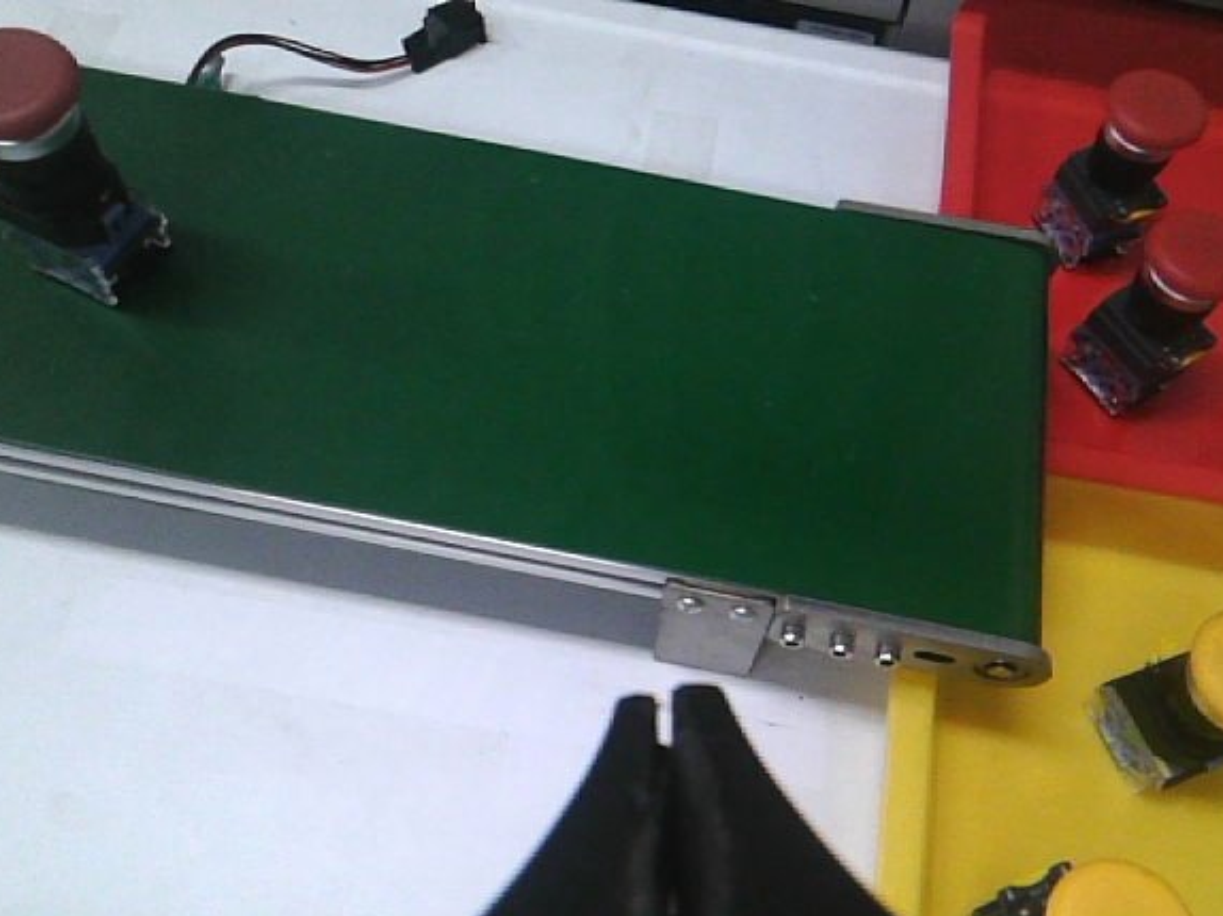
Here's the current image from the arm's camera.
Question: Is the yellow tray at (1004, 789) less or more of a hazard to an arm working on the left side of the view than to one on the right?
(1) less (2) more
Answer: (1) less

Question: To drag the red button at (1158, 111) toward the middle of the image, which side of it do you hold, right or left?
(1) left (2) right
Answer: (1) left

